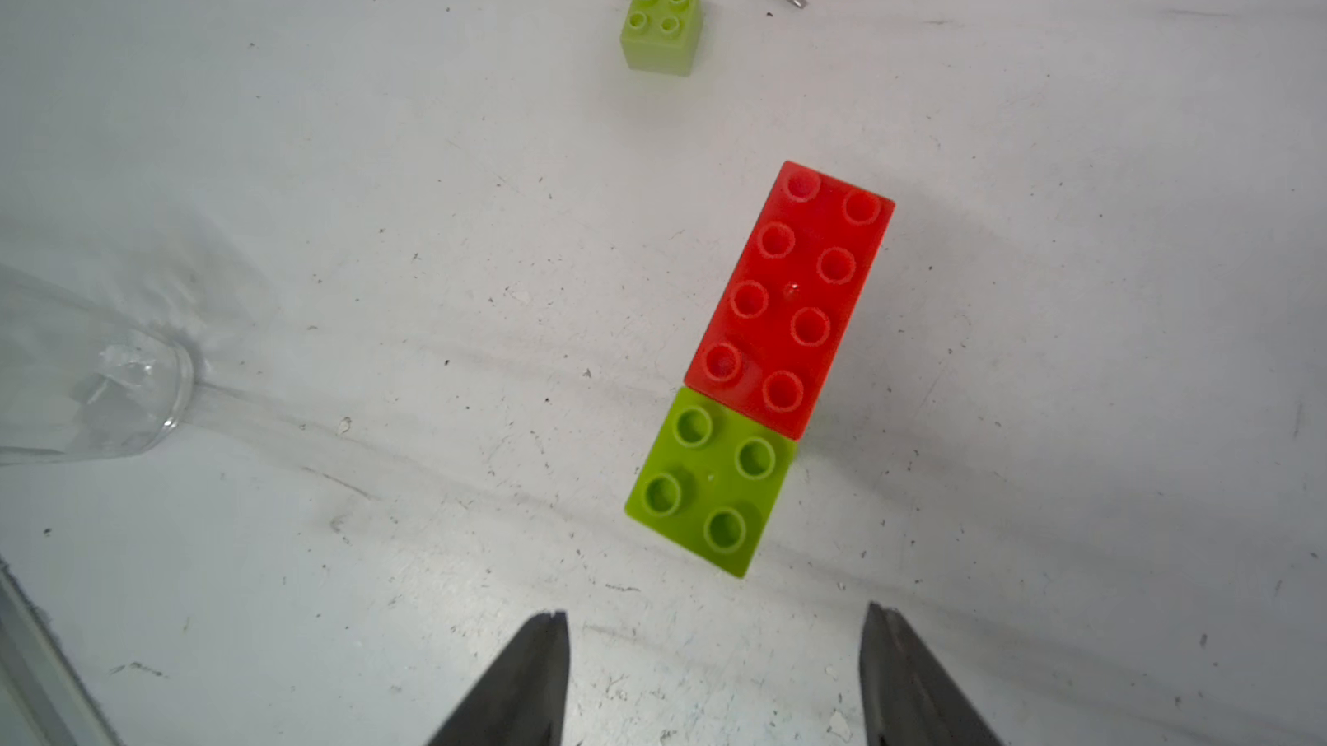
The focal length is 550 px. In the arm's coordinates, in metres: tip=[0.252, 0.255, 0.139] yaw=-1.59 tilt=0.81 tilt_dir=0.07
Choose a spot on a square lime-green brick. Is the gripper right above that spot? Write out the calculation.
Square lime-green brick: at (715, 486)
Spot straight below the gripper: (744, 588)
Error right in the image ≈ -0.003 m
Error up in the image ≈ 0.027 m
Image right, in the arm's axes = (cos(yaw), sin(yaw)) = (cos(-1.59), sin(-1.59)) = (-0.019, -1.000)
Image up, in the arm's axes = (-sin(yaw), cos(yaw)) = (1.000, -0.019)
Move = error right × image right + error up × image up = -0.003 × (-0.019, -1.000) + 0.027 × (1.000, -0.019) = (0.027, 0.002) m
Goal = tip + move = (0.252, 0.255) + (0.027, 0.002) = (0.279, 0.257) m
Distance to move = √(0.027² + 0.002²) = 0.027 m
Lined up (within 0.02 m)? 0.027 ≥ 0.02, so no
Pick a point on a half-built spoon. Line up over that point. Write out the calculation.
Half-built spoon: at (787, 299)
Spot straight below the gripper: (744, 588)
Error right in the image ≈ 0.016 m
Error up in the image ≈ 0.069 m
Image right, in the arm's axes = (cos(yaw), sin(yaw)) = (cos(-1.59), sin(-1.59)) = (-0.019, -1.000)
Image up, in the arm's axes = (-sin(yaw), cos(yaw)) = (1.000, -0.019)
Move = error right × image right + error up × image up = 0.016 × (-0.019, -1.000) + 0.069 × (1.000, -0.019) = (0.069, -0.017) m
Goal = tip + move = (0.252, 0.255) + (0.069, -0.017) = (0.321, 0.238) m
Distance to move = √(0.069² + (-0.017)²) = 0.071 m
Already lined up (within 0.02 m)? 0.071 ≥ 0.02, so no
